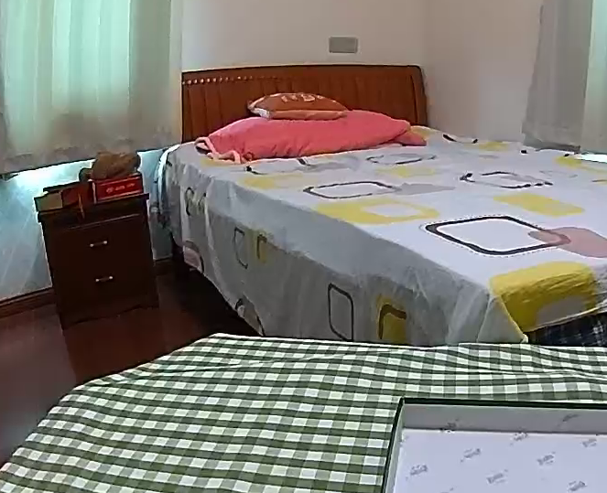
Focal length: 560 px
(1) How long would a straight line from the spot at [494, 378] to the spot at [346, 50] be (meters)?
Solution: 2.577
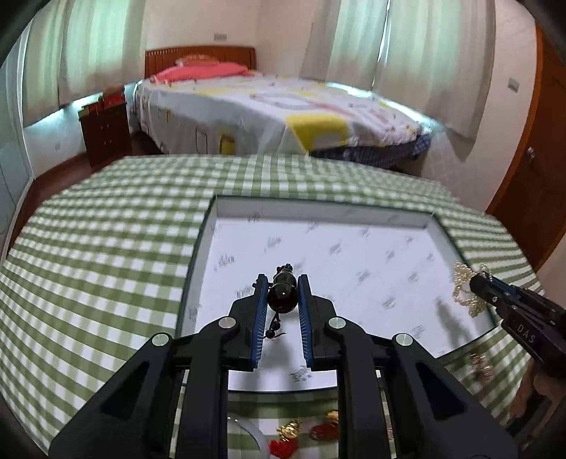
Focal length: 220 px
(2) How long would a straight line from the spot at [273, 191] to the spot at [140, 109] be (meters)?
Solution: 1.703
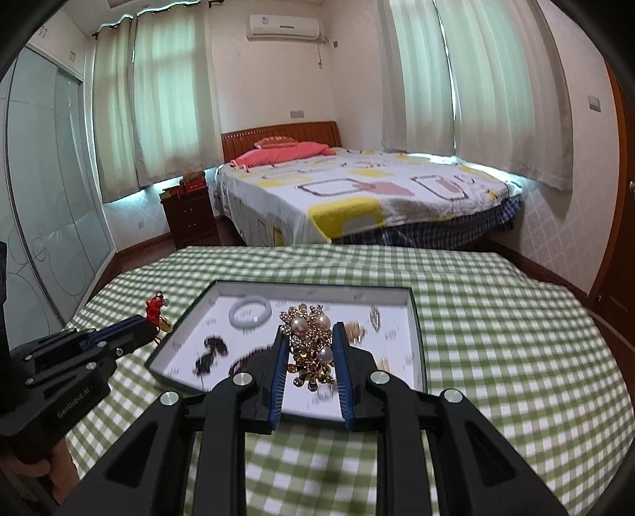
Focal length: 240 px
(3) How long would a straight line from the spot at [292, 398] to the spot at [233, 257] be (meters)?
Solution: 0.392
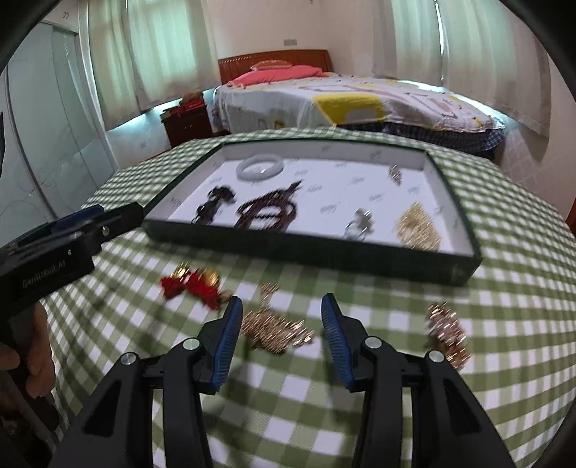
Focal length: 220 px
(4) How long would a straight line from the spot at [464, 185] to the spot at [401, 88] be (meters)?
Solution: 1.076
